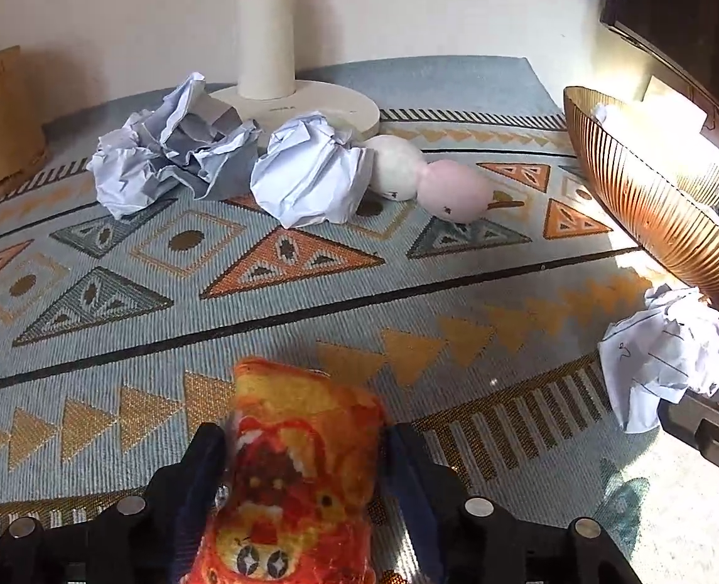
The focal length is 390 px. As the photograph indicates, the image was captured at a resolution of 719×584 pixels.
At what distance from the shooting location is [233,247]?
7.13 inches

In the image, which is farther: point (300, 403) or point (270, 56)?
point (270, 56)

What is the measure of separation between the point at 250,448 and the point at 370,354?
66 millimetres

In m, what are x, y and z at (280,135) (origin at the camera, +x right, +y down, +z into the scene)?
(-0.032, -0.068, 0.155)

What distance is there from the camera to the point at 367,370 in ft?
0.47

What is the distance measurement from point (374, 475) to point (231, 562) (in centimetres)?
4.7

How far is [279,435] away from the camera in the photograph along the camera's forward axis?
9.6 cm

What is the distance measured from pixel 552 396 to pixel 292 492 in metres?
0.11

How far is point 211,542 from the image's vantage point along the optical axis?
0.252ft

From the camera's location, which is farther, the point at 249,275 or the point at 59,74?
the point at 59,74

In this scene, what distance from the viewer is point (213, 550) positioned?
0.08m

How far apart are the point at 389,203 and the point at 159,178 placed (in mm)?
127

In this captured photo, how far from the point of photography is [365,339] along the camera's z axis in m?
0.15

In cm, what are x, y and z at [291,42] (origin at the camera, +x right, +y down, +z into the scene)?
(-4.7, -20.7, 26.6)

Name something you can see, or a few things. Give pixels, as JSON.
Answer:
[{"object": "dark monitor", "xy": [702, 8]}]

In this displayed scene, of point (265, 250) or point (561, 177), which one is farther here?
point (561, 177)

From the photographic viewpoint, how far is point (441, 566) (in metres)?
0.06

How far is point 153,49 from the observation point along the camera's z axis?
0.894 feet
